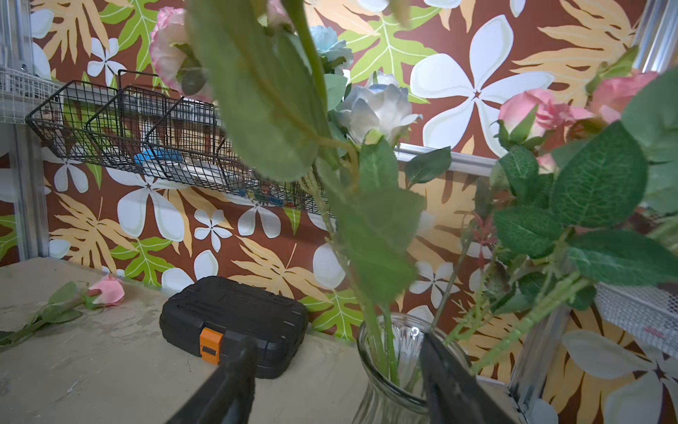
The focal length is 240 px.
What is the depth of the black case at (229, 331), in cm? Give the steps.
Real size ≈ 13.9 cm
Opposite edges: (220, 357), (246, 285)
Size in the image = √((246 - 220)² + (357 - 285)²) = 77 px
Distance from the camera = focal length × real size / size in the image = 240 × 13.9 / 77 = 43.3 cm
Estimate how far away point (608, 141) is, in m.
0.119
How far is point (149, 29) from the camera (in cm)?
48.8
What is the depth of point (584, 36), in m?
0.380
